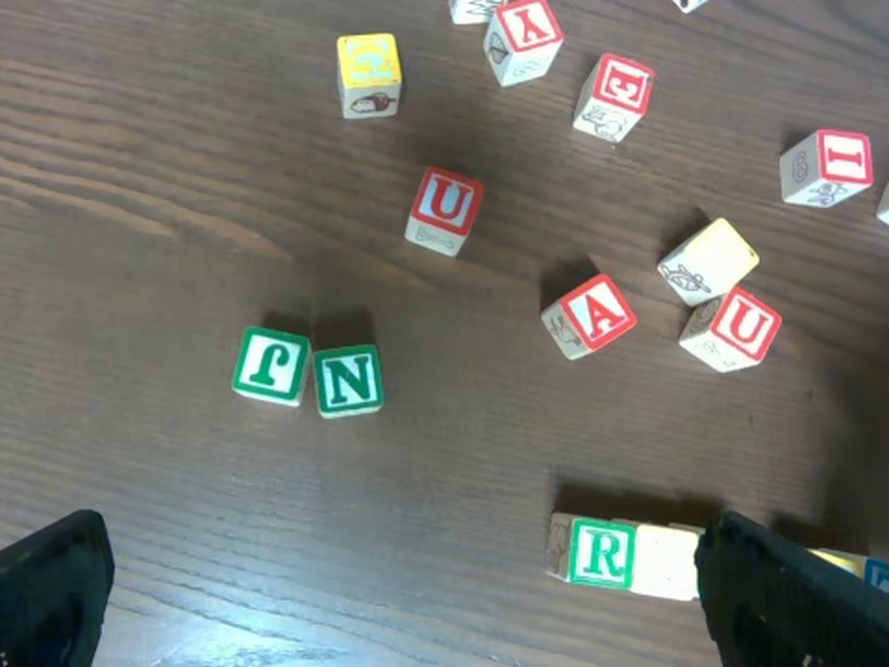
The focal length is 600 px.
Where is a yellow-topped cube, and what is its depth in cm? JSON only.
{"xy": [367, 65], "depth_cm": 30.6}
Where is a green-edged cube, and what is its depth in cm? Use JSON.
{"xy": [347, 367], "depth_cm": 27.5}
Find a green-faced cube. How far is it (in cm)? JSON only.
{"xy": [273, 354], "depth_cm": 27.3}
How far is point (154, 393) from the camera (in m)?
0.295
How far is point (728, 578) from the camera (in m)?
0.083
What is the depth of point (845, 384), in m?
0.327
